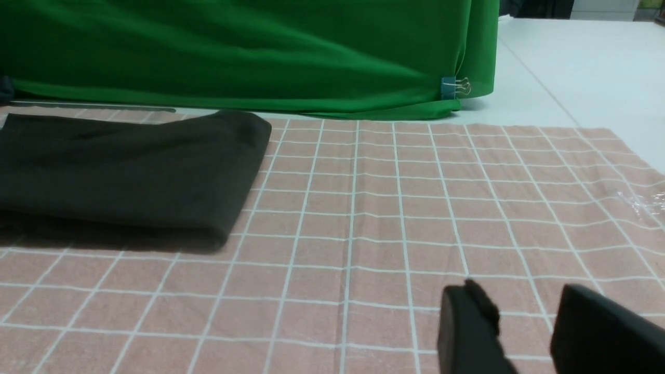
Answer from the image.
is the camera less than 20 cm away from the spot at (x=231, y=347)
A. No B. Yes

A

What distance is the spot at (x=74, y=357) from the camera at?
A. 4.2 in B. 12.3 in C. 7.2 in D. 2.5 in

B

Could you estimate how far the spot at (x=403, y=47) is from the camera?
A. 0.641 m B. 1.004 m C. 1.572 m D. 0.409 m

A

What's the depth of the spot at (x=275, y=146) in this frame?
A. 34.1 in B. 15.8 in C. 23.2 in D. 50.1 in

C

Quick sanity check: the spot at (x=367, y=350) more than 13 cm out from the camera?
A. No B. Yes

B

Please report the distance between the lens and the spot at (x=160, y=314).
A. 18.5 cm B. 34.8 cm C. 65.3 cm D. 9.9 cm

B

